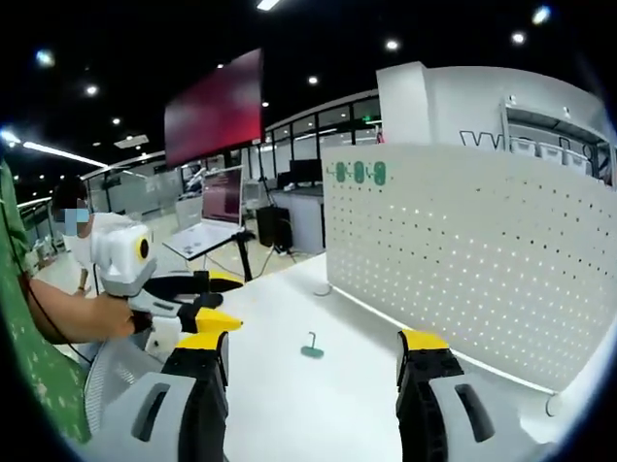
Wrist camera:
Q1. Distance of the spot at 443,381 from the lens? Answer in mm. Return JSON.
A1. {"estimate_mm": 42}

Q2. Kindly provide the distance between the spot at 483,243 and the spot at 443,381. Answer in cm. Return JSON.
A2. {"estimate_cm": 28.1}

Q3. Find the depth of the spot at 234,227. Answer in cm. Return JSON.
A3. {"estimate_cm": 76.6}

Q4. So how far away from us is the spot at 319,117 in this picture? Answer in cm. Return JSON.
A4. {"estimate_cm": 423.4}

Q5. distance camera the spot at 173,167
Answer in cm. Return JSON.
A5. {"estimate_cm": 77.8}

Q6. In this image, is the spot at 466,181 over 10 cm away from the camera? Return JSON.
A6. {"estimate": true}

